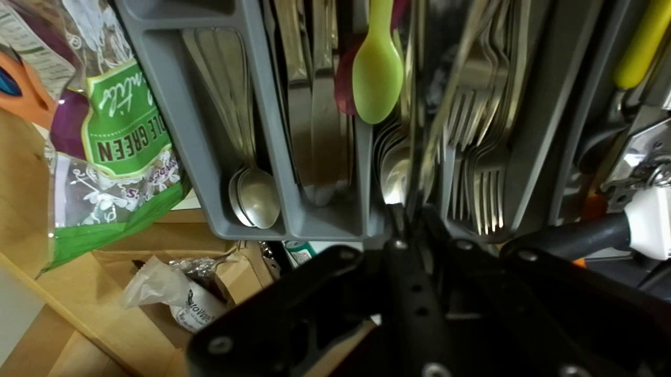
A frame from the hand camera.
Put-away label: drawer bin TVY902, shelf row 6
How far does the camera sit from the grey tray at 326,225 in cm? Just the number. 33.6
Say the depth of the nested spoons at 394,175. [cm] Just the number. 27.7
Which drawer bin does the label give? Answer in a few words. Drawer bin TVY902
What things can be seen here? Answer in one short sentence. There are metal spoons, forks and knives in a grey tray, a yellow-green spoon, a plastic food bag, other utensils and part of a black gripper.
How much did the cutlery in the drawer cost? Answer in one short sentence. The photo doesn't show what the cutlery cost, so I can't tell.
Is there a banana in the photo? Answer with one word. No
